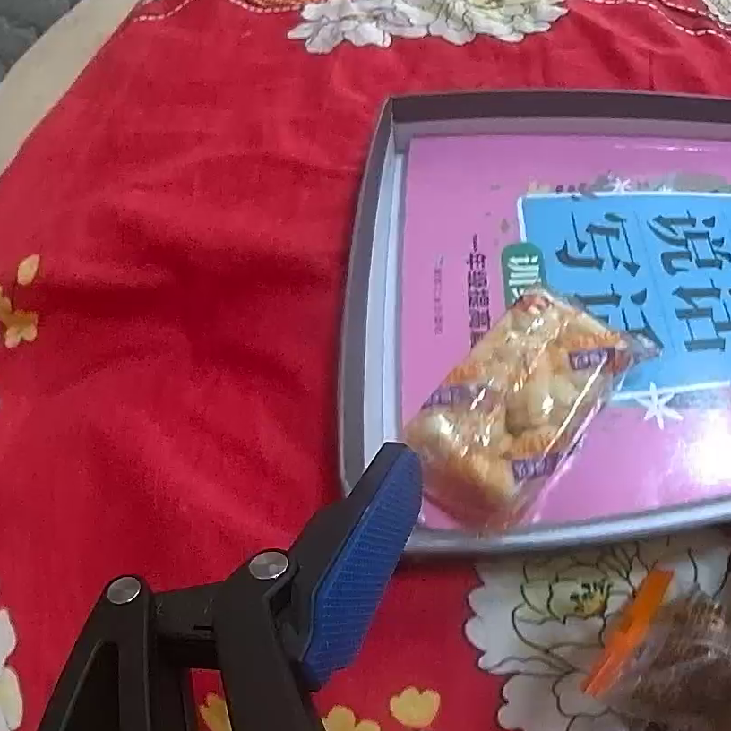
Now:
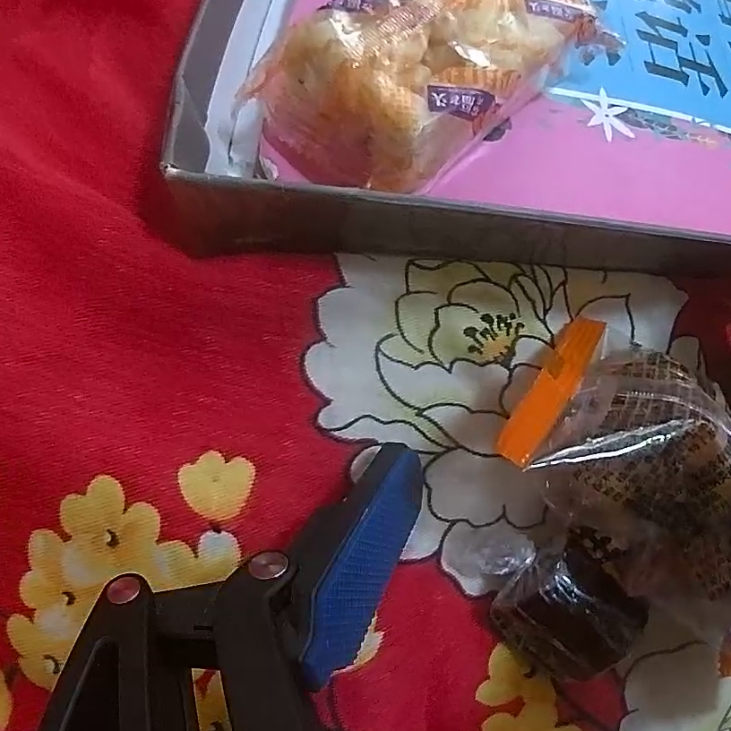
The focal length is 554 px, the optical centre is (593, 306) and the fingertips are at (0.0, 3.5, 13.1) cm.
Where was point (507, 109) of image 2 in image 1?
[575, 439]
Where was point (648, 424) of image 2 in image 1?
[687, 659]
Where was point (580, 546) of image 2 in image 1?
[654, 728]
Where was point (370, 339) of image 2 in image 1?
[507, 609]
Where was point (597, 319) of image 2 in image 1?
[667, 569]
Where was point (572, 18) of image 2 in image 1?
[608, 358]
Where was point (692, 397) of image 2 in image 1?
[717, 637]
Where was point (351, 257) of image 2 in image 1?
[484, 564]
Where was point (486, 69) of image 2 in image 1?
[549, 433]
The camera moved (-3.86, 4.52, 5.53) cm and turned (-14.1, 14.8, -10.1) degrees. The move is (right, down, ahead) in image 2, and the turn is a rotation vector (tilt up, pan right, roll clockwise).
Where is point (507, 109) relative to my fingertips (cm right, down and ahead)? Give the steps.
Same point in image 1: (575, 439)
Lens distortion: too large to triangulate
Estimated depth ≈ 13.7 cm
Right of the camera ≈ -2.2 cm
Down from the camera ≈ -5.1 cm
From the fingertips = (right, down, depth) − fingertips = (-2.2, -5.1, 13.7) − (0.0, 3.5, 13.1) = (-2.2, -8.6, 0.6) cm
Between the fingers? no
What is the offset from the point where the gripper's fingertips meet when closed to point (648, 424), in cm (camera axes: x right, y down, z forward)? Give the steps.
Same point in image 1: (687, 659)
Lens distortion: significant, but it mostly cancels in the depth
Corrected for the turn = (687, 659) rotated by (14.1, -14.8, 10.1) degrees = (495, 489)
Parallax in x = 495 − 648 = -153 px
Pixels from centre = 495 − 593 = -98 px
Depth = (focal length × move right − pixels from centre × move ahead) / parallax = (554 × (-3.86) − (-98) × 5.53) / (-153) = (-2138.44 − (-541.94)) / (-153) = -1596.5 / (-153) = 10.4 cm
Right of the camera = (x − centre x) × depth / focal length = (648 − 593) × 10.4 / 554 = 1.0 cm
Down from the camera = (y − centre y) × depth / focal length = (424 − 306) × 10.4 / 554 = 2.2 cm
From the fingertips = (right, down, depth) − fingertips = (1.0, 2.2, 10.4) − (0.0, 3.5, 13.1) = (1.0, -1.3, -2.7) cm
Between the fingers? no
